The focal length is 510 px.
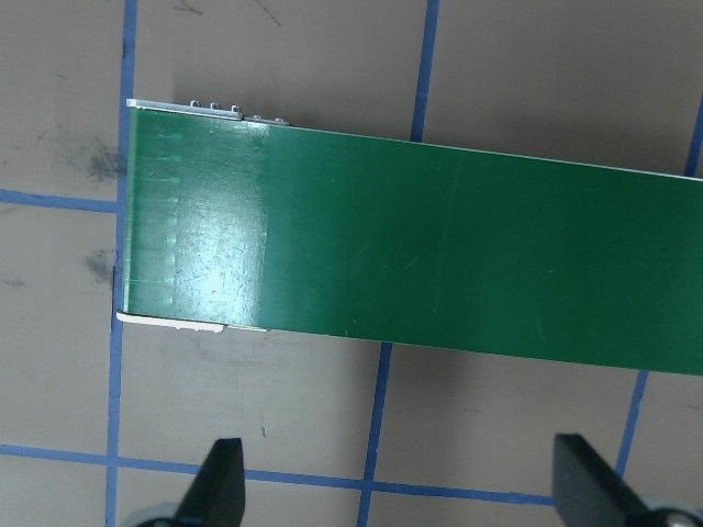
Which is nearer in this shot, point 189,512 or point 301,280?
point 189,512

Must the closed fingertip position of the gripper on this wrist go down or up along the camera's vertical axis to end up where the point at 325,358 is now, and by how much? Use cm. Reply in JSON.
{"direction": "down", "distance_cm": 2.9}

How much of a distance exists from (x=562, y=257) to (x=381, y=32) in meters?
0.231

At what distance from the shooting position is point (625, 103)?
430mm

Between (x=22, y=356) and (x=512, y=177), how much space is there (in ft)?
1.474

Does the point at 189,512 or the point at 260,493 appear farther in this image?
the point at 260,493

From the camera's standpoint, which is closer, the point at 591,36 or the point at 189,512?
the point at 189,512

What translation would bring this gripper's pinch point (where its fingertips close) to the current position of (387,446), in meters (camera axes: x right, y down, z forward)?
(0.017, 0.116, 0.320)

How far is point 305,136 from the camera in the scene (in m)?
0.362

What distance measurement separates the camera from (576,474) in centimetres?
13.0

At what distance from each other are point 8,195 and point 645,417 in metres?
0.609

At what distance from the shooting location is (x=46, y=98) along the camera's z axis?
1.374 feet

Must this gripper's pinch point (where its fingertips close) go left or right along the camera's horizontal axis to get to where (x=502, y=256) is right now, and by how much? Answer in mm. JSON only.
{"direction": "right", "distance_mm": 98}

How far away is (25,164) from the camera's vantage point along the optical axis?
42.8 centimetres

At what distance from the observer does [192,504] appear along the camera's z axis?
4.40 inches

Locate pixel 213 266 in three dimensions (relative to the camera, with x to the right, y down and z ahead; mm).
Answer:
(-106, 3, 377)

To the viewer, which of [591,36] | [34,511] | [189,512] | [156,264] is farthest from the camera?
[34,511]

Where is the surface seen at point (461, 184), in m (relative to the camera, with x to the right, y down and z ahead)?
(0.077, -0.057, 0.371)

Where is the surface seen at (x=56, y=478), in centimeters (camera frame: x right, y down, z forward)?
(-28.4, 20.5, 48.0)

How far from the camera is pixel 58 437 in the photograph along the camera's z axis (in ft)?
1.549

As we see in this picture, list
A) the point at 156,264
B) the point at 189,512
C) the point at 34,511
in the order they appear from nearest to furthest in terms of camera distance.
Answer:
the point at 189,512 → the point at 156,264 → the point at 34,511

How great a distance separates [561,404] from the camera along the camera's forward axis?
477 millimetres

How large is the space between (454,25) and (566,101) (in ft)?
0.374

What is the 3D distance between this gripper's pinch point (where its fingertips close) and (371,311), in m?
0.225

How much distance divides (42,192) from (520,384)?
1.497ft

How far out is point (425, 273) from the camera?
15.03 inches

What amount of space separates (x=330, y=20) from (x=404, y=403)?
341 millimetres
